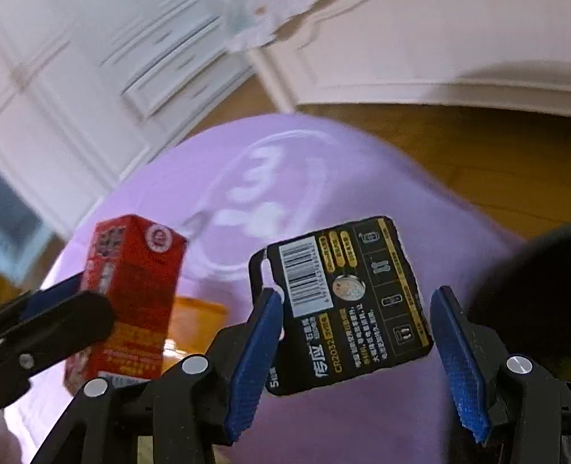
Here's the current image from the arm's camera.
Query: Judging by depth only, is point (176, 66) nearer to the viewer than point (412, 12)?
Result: No
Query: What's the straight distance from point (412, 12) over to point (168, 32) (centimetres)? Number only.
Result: 181.5
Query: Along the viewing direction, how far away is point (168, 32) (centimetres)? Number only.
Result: 195.3
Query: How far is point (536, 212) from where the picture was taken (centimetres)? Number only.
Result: 70.1
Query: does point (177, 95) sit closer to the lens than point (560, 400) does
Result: No
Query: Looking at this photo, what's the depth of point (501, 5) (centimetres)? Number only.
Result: 54.5
